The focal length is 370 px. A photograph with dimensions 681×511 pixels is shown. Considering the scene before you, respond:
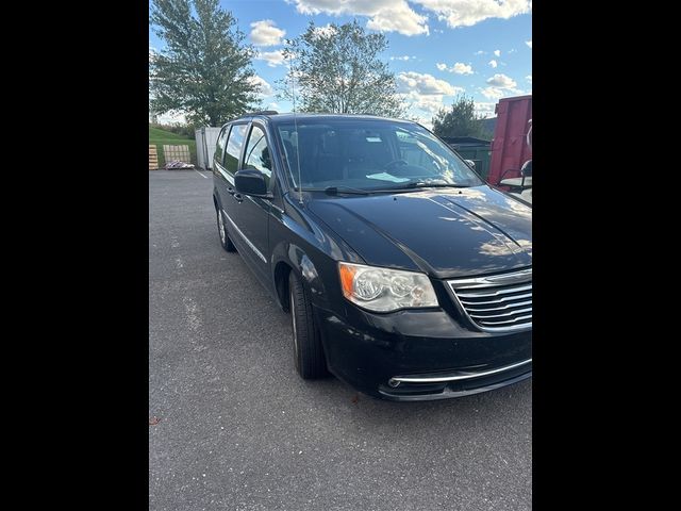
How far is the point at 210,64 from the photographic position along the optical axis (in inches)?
981

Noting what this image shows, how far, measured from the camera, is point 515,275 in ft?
6.07

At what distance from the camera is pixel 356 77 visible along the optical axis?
29.7 ft

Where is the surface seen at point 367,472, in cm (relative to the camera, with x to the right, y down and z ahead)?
(13, 102, 175)

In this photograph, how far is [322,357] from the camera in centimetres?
228

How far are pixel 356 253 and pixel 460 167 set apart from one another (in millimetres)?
1920

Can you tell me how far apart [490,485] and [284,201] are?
1.97m

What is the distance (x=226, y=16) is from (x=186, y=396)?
87.7 feet

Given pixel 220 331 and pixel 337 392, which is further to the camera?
pixel 220 331

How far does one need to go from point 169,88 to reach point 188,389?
93.6ft

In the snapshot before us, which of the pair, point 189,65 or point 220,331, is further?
point 189,65

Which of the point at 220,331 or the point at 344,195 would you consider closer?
the point at 344,195

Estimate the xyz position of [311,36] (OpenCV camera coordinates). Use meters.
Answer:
(-0.46, -3.47, 5.88)

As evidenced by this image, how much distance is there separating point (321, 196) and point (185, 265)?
10.1ft

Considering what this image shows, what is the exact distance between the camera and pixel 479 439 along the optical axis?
196cm

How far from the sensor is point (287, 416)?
6.93 ft

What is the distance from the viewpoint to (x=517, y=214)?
242cm

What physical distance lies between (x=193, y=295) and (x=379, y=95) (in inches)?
395

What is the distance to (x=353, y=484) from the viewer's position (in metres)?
1.69

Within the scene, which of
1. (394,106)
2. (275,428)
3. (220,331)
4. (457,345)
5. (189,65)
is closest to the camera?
(457,345)

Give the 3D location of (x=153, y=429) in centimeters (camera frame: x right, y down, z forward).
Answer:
(-104, 97, 206)

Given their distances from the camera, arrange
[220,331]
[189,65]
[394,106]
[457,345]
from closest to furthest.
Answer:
[457,345] → [220,331] → [394,106] → [189,65]

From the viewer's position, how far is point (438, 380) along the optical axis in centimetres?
179
